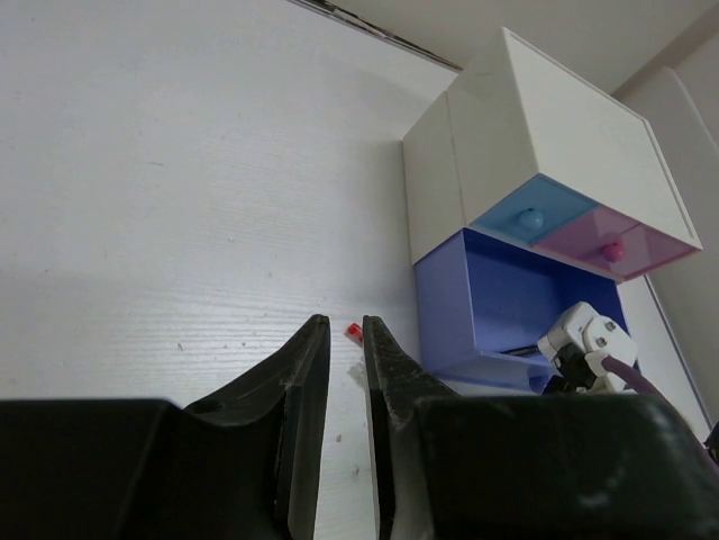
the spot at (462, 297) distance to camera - 35.7 centimeters
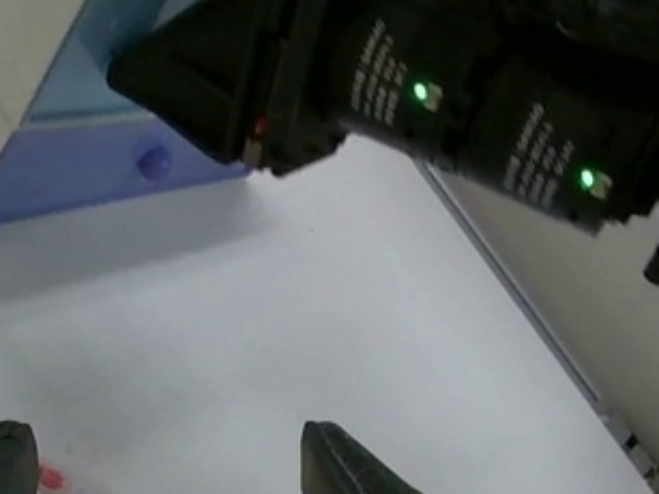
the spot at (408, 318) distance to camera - 60.6 centimeters
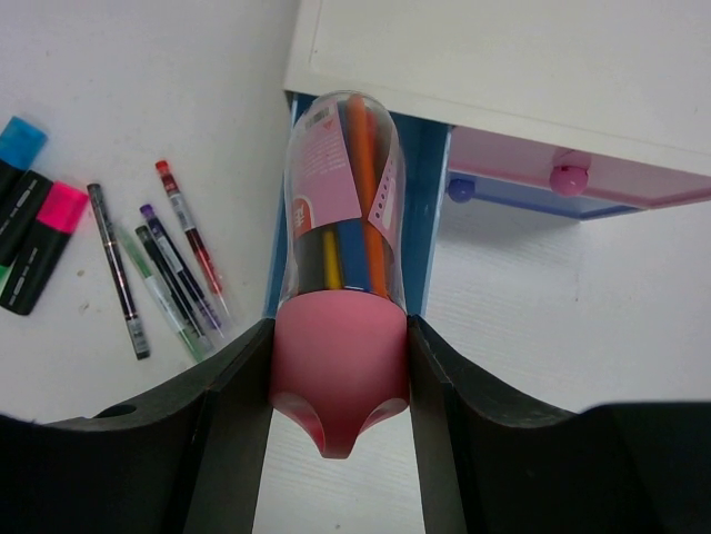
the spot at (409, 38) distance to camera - 19.2 centimeters
